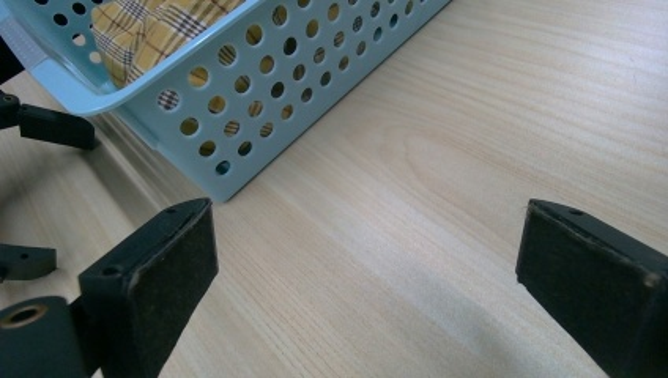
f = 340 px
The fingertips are 4.8 centimetres off the table.
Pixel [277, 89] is 3.6 centimetres above the table.
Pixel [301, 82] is 3.3 centimetres above the table.
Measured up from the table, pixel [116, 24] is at 4.9 centimetres.
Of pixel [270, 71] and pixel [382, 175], pixel [382, 175] is lower.
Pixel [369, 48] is 2.0 centimetres above the table.
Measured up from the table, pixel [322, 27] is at 5.1 centimetres.
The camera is 14.6 centimetres above the table.
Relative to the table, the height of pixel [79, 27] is 4.3 centimetres.
